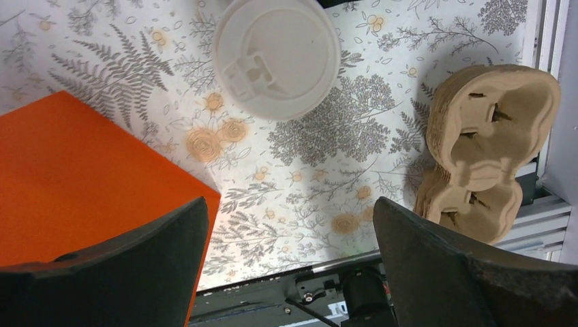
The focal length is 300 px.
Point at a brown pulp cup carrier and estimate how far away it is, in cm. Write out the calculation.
Position in the image: (496, 101)
Edges: (428, 123), (527, 162)
Apparent span = sqrt((527 - 428)**2 + (162 - 123)**2) = 106 px
Physical span ~ 10.8 cm
Distance from the camera = focal length * physical span / apparent span = 300 * 10.8 / 106 = 30.6 cm
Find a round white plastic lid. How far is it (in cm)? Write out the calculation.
Position in the image: (275, 41)
Edges: (213, 59), (339, 59)
Apparent span = 339 - 213 = 126 px
Physical span ~ 8.7 cm
Distance from the camera = focal length * physical span / apparent span = 300 * 8.7 / 126 = 20.7 cm
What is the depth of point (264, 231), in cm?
42.0
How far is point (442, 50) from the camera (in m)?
0.31
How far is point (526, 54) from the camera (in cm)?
31.6
